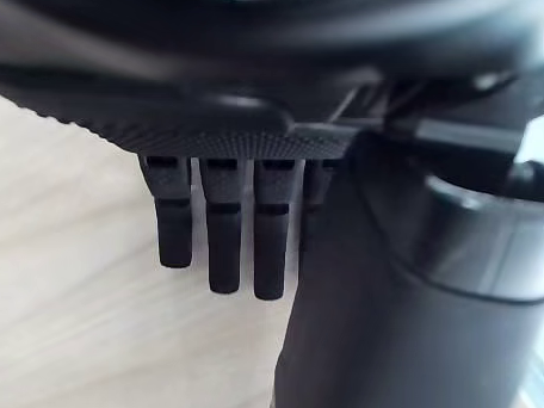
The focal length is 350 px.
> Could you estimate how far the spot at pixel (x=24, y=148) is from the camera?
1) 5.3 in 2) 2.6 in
1) 5.3 in
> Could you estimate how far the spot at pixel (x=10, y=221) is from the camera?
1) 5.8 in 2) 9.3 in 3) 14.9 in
1) 5.8 in
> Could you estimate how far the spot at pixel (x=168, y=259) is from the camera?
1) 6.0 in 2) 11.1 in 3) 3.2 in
1) 6.0 in
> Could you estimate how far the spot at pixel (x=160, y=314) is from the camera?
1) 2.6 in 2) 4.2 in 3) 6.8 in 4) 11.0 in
3) 6.8 in
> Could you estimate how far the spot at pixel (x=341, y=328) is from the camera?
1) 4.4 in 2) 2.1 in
2) 2.1 in
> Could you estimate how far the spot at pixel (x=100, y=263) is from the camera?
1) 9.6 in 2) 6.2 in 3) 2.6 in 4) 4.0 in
2) 6.2 in
